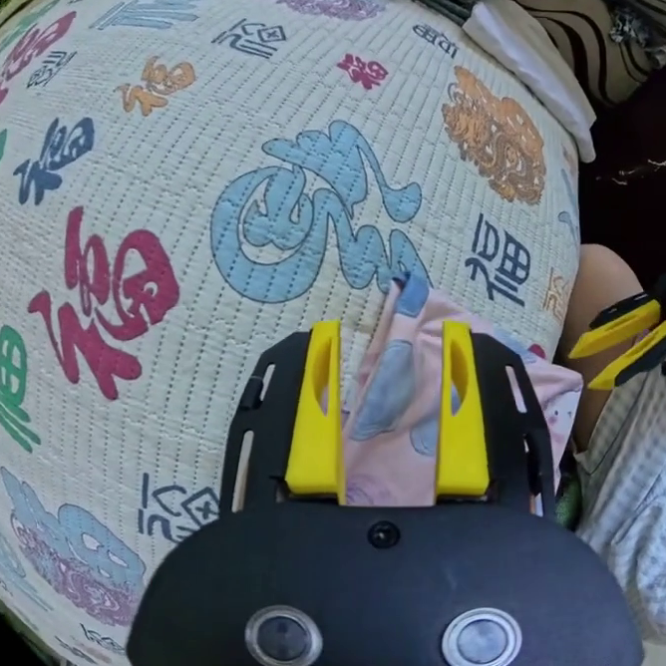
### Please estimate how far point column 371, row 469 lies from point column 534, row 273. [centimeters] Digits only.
24.4

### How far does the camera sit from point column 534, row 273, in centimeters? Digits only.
23.2

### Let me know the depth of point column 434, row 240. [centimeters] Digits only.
20.2

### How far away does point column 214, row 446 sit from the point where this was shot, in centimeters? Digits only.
16.7

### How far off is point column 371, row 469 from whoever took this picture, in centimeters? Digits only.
17.9

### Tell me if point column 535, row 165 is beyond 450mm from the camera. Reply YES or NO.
NO

